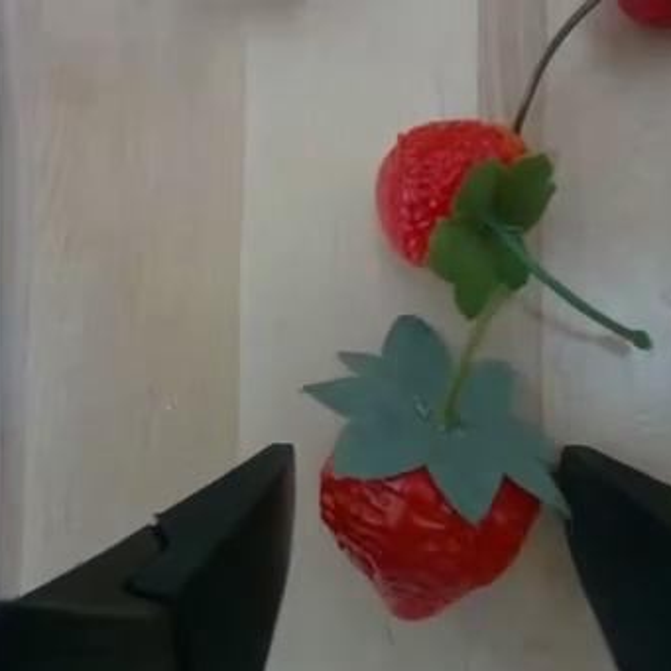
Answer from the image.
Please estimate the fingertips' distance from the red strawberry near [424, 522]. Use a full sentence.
The distance from the fingertips to the red strawberry near [424, 522] is 2.4 centimetres.
